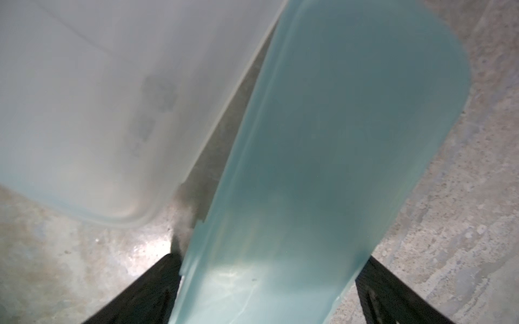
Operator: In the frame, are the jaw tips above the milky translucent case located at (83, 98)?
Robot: No.
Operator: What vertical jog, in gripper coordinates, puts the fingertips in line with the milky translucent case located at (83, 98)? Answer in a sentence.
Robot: For the arm to point straight at the milky translucent case located at (83, 98), its up/down shift in gripper coordinates is 7.6 cm up.
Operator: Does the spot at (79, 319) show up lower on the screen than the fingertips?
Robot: Yes.
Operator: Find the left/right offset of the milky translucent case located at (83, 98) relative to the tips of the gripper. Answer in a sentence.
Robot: The left/right gap between the gripper fingers and the milky translucent case located at (83, 98) measures 6.9 cm left.
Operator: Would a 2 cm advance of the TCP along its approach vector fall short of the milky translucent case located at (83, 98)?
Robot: no
